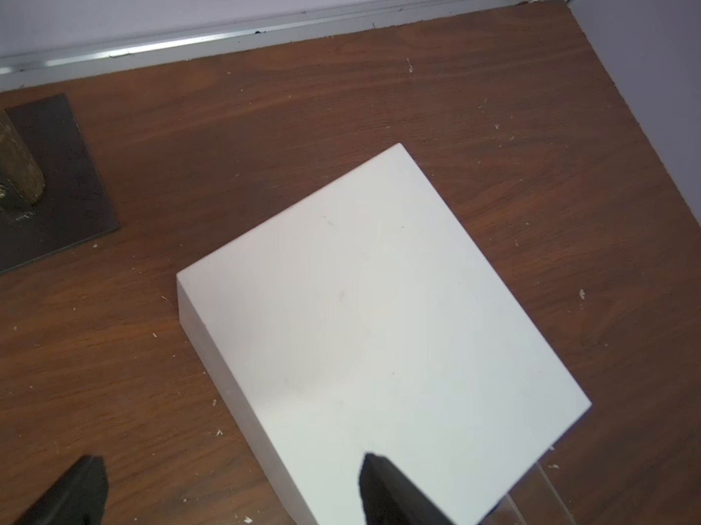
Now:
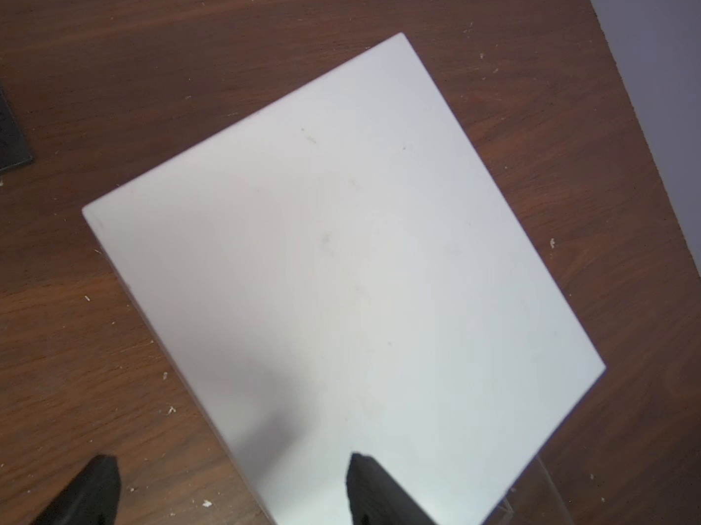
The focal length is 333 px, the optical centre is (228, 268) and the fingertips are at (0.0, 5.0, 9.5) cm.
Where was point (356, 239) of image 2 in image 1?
[360, 293]
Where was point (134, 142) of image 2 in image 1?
[194, 211]
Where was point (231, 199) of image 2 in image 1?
[268, 266]
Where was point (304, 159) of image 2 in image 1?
[320, 238]
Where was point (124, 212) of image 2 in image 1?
[203, 278]
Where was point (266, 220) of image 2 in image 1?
[292, 280]
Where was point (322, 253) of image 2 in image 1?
[333, 304]
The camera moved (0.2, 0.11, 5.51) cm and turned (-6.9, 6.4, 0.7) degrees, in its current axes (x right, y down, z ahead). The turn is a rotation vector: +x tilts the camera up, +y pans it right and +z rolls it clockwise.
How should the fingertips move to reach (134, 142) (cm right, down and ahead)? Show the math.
In image 1: (194, 211)
Lens distortion: small, but non-square pixels can throw off triangulation
Estimated depth ≈ 26.1 cm
Right of the camera ≈ -7.4 cm
Down from the camera ≈ -9.3 cm
From the fingertips = (right, down, depth) - fingertips = (-7.4, -9.3, 26.1) - (0.0, 5.0, 9.5) = (-7.4, -14.3, 16.6) cm
If I closed now, would that point be between the fingertips? no
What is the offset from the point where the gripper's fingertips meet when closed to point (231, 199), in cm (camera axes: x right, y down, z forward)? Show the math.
In image 1: (268, 266)
Lens distortion: small, but non-square pixels can throw off triangulation
Estimated depth ≈ 11.5 cm
Right of the camera ≈ 0.1 cm
Down from the camera ≈ -2.2 cm
From the fingertips = (right, down, depth) - fingertips = (0.1, -2.2, 11.5) - (0.0, 5.0, 9.5) = (0.1, -7.2, 2.0) cm
If I closed now, would that point be between the fingertips? no
